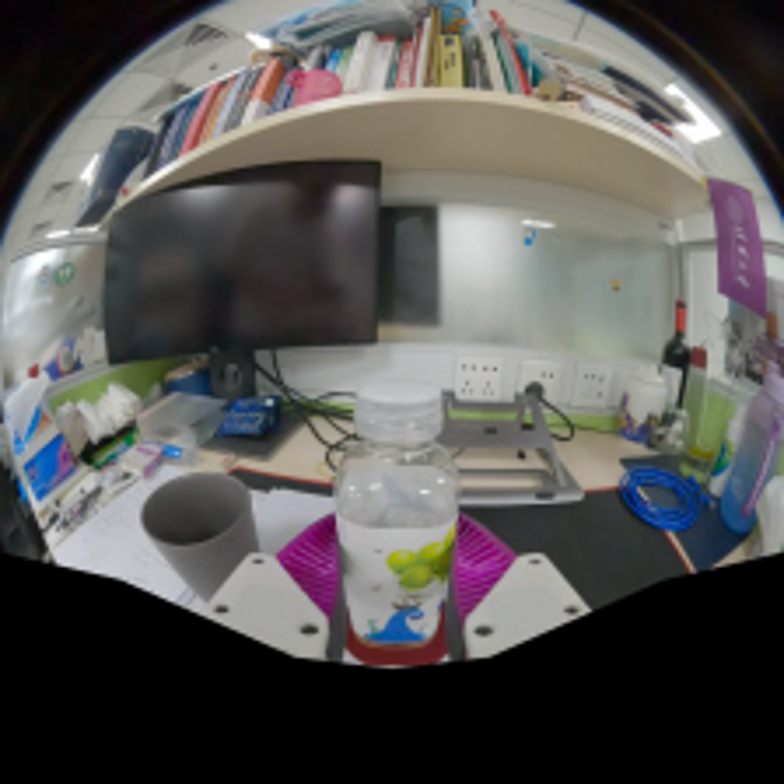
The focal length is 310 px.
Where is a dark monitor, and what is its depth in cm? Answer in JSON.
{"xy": [246, 260], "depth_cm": 41.6}
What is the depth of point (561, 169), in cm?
33.8
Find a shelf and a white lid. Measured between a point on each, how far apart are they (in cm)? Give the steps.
Shelf: at (386, 134), depth ≈ 30.9 cm
White lid: at (400, 418), depth ≈ 10.3 cm
Difference in the image plane ≈ 36.3 cm
Depth difference = 30.9 - 10.3 = 20.6 cm
Distance = sqrt(difference in the image plane^2 + depth difference^2) = sqrt(36.3^2 + 20.6^2) = 41.7 cm
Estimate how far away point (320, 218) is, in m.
0.41
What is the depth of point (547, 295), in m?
0.49
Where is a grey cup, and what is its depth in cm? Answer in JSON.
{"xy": [201, 530], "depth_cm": 19.1}
